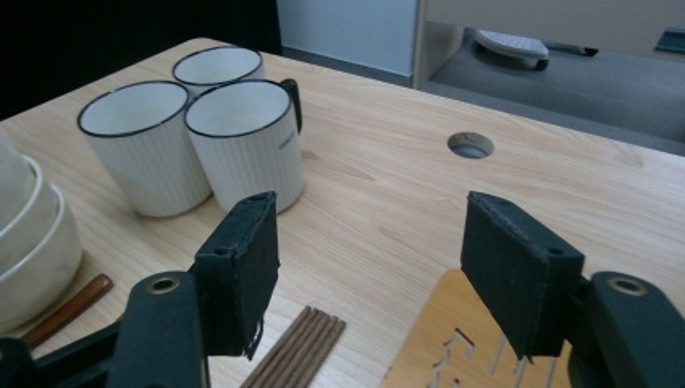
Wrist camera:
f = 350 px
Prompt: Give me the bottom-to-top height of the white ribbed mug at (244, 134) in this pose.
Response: I'd say 9.6 cm.

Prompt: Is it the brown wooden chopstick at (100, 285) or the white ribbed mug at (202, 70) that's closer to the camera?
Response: That's the brown wooden chopstick.

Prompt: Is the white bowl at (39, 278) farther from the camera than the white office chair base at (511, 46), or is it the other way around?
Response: Looks like the white office chair base.

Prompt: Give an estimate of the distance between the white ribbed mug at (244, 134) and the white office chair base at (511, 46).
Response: Estimated: 185.3 cm.

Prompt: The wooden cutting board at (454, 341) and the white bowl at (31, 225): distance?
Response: Roughly 28.0 cm.

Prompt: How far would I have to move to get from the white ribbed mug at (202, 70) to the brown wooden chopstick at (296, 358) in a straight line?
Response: Straight line: 29.7 cm.

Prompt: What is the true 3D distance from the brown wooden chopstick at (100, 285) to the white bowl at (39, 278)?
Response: About 4.2 cm, straight-line.

